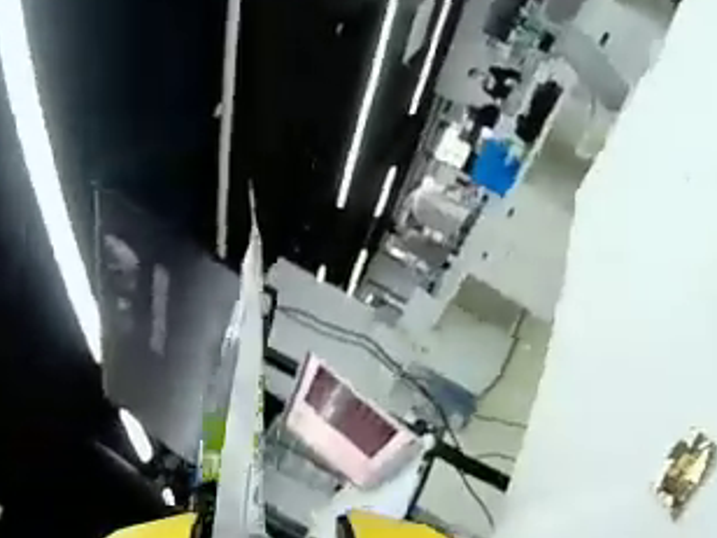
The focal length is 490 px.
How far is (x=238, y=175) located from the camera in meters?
4.00

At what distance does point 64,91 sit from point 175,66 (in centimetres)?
81.1

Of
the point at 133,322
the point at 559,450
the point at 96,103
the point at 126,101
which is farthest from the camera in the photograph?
the point at 126,101

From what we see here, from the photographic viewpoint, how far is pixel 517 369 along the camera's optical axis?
3523 mm

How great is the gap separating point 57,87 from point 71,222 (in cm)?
69.1

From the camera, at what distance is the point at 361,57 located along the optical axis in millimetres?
4845

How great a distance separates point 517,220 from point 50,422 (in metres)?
3.36

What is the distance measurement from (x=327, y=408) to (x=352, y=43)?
4429 mm

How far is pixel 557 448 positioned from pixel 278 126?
3.98m

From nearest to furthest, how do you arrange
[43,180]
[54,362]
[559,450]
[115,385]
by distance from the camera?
[559,450] < [115,385] < [43,180] < [54,362]

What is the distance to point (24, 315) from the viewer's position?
233.9 cm

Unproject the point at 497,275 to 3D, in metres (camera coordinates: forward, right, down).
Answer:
(3.119, 0.902, 0.036)

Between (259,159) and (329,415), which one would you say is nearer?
(329,415)

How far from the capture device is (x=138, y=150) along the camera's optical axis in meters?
2.73

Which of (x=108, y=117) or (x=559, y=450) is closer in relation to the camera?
(x=559, y=450)

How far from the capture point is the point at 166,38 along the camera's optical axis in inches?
97.15

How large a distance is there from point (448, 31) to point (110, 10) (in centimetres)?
460.5

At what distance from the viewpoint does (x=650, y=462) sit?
366 millimetres

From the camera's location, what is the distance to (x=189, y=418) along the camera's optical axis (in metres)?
0.92

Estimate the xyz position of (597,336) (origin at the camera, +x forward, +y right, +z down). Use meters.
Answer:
(0.652, 0.349, 0.090)

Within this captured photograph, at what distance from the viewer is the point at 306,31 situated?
3.76m

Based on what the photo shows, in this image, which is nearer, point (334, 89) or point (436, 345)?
point (436, 345)

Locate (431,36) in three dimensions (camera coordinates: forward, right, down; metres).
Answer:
(5.563, 0.991, -2.844)
